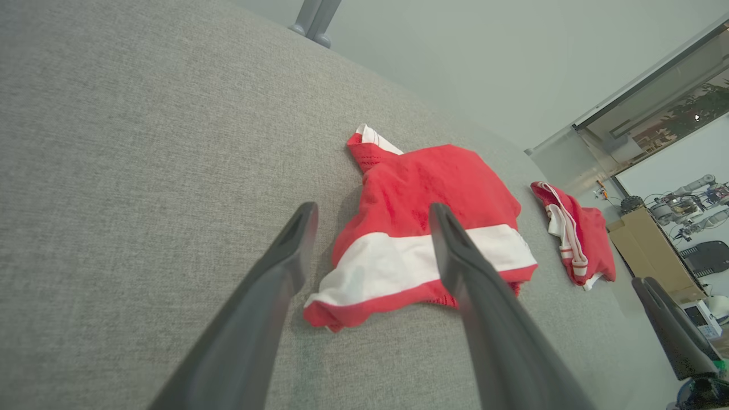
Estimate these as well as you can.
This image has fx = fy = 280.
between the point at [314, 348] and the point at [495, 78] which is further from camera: The point at [495, 78]
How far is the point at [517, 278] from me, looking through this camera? 8.0 in
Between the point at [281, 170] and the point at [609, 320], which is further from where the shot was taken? The point at [609, 320]
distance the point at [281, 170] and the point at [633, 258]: 116.7 in
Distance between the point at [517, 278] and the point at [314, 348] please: 5.9 in
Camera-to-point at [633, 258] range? 83.3 in
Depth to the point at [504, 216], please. 8.5 in
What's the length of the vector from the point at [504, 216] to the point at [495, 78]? 29.5 in
